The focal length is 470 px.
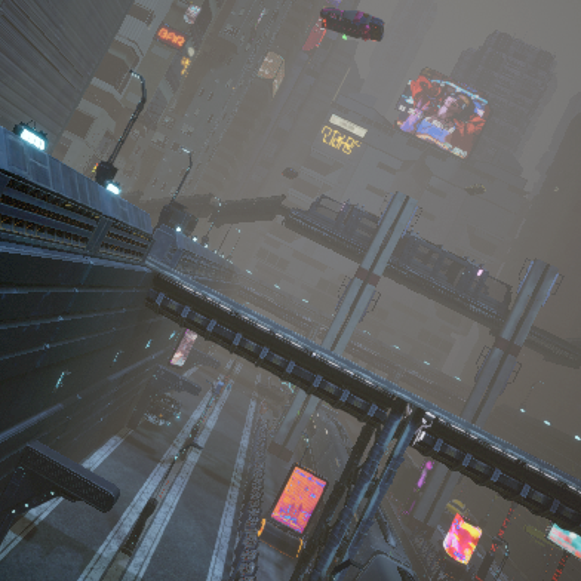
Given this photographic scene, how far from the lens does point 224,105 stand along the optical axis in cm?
6860

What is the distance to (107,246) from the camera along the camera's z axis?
15.8 meters

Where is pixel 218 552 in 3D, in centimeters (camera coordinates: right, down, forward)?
(-395, 1369, 2605)

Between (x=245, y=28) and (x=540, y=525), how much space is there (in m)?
69.4

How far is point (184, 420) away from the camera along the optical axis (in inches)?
1640

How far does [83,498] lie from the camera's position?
53.9 feet

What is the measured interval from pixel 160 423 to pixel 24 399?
845 inches

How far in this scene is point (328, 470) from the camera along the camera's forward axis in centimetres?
4057

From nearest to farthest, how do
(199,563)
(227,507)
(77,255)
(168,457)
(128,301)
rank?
(77,255) < (128,301) < (199,563) < (227,507) < (168,457)

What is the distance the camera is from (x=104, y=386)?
2257 centimetres

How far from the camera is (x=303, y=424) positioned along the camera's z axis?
45.1m

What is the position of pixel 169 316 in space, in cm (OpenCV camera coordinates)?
(-571, 115, 2183)

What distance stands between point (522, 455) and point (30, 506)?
20.3 meters

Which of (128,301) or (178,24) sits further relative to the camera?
(178,24)

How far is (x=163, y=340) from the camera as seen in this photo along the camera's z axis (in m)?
33.0

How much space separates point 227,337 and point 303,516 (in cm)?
2051

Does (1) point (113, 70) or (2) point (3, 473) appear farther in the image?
(1) point (113, 70)

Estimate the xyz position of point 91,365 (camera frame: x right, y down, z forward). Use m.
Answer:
(-8.44, 3.09, 19.59)

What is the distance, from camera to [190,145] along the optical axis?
67.0 m

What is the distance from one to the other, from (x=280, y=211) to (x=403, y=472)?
29.9 metres

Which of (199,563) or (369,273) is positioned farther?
(369,273)

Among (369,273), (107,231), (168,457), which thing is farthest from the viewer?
(369,273)

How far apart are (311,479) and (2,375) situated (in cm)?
3271
